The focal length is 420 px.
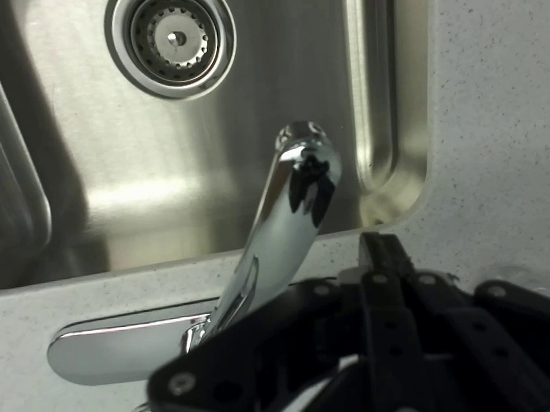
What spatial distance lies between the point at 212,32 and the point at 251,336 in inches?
15.17

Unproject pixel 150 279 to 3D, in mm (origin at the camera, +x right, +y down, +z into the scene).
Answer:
(-97, 58, 334)

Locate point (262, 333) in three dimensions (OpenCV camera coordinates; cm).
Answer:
(-0.3, 3.1, 10.2)

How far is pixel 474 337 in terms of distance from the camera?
0.298 feet

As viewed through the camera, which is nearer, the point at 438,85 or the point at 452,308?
the point at 452,308

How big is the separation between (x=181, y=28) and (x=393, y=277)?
0.380 metres

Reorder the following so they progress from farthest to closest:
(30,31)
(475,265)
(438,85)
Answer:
(30,31)
(475,265)
(438,85)

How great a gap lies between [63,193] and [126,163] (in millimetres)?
71

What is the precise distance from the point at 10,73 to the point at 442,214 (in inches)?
16.24

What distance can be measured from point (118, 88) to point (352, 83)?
0.235 meters

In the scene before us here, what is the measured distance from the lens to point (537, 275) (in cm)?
37.6

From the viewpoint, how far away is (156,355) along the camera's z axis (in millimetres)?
350

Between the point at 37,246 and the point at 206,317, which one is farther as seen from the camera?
the point at 37,246

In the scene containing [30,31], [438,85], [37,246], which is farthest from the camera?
[37,246]

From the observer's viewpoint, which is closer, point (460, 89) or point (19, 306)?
point (460, 89)

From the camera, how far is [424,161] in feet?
1.103

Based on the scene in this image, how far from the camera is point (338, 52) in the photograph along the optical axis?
1.381 ft

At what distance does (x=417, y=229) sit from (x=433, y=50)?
14.0 centimetres

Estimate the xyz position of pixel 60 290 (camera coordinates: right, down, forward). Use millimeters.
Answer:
(-163, 65, 331)

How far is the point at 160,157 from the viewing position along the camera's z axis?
1.505 ft

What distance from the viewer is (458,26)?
0.283 metres

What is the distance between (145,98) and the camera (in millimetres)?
437

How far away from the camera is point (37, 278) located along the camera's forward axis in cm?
39.1
